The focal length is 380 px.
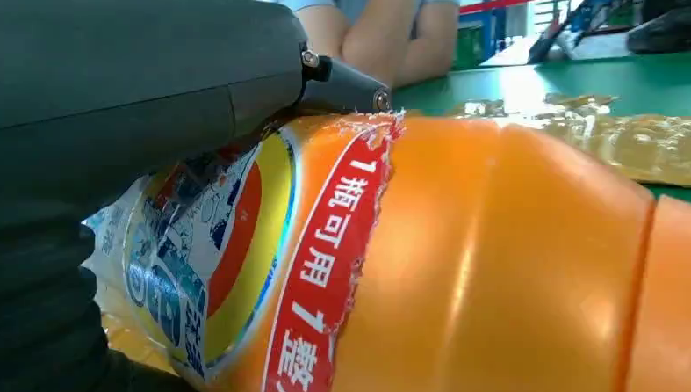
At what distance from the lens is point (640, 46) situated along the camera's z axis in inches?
21.51

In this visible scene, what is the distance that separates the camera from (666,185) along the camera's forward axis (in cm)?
21.2

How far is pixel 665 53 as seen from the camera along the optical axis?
0.54 meters

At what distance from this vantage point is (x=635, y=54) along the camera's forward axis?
56.6cm
